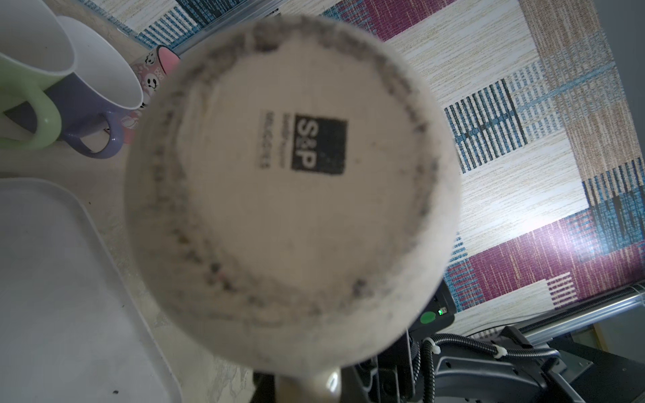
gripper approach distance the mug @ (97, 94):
168 mm
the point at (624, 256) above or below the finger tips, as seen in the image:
above
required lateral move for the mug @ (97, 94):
left
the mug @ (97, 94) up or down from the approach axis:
up
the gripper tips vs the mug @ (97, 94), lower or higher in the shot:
lower
